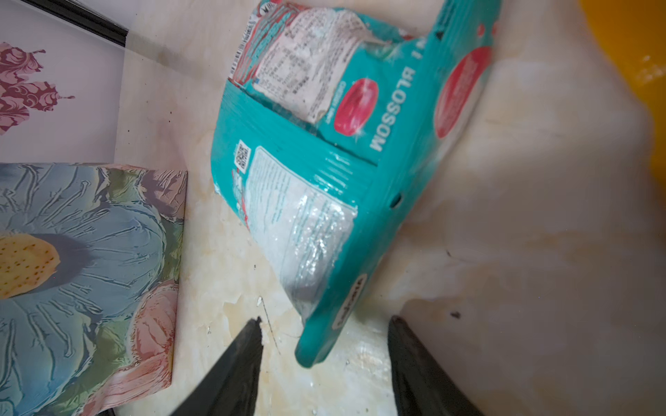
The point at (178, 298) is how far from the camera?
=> About 24.2 cm.
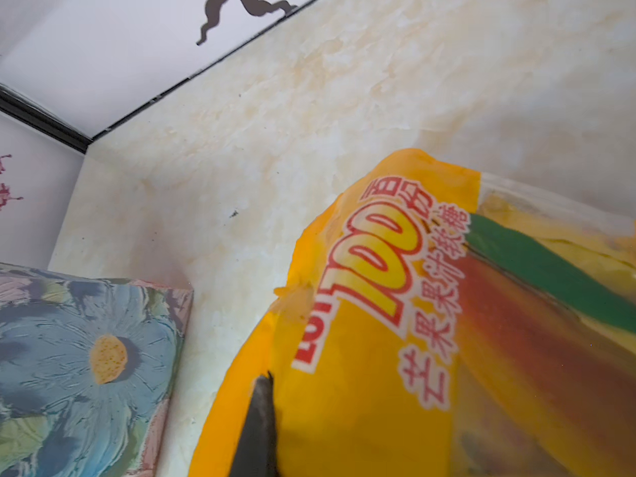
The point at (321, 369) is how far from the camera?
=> About 8.1 cm.
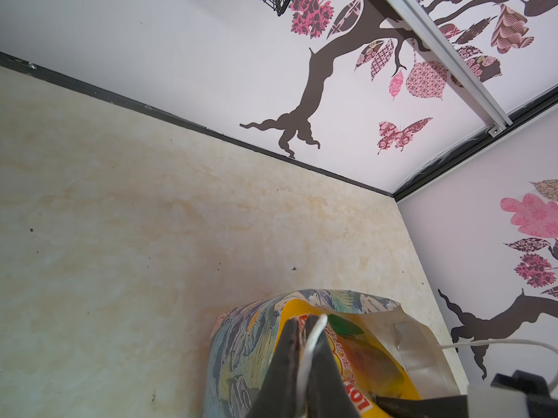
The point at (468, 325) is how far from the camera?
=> About 72.2 cm.
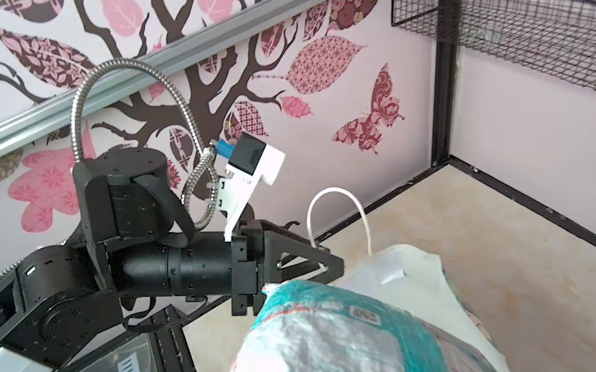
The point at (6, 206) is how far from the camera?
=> About 52.0 cm.
